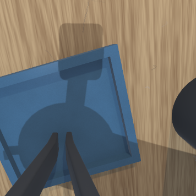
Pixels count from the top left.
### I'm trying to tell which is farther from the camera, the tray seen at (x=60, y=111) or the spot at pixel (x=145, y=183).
The spot at pixel (x=145, y=183)

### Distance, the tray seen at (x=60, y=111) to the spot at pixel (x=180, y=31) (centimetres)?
About 11.4cm

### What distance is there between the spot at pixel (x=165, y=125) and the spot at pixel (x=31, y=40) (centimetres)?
About 13.7cm

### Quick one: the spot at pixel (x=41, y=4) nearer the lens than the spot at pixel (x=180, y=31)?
Yes

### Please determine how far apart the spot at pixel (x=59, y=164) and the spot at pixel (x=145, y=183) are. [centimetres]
About 9.0cm

